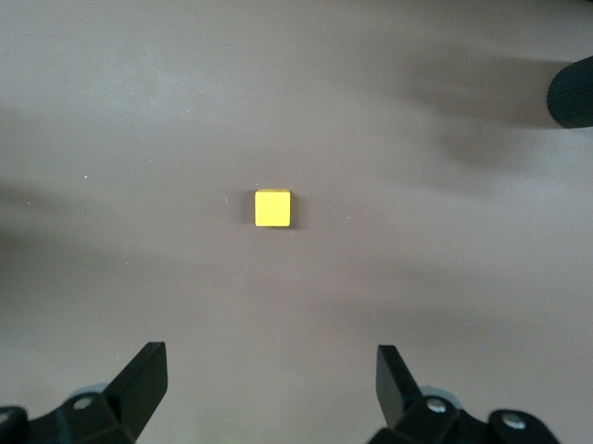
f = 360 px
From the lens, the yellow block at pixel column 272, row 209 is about 0.514 metres away.
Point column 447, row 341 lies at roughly 0.606 metres from the camera.
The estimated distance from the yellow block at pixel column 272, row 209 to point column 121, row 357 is 0.377 metres.
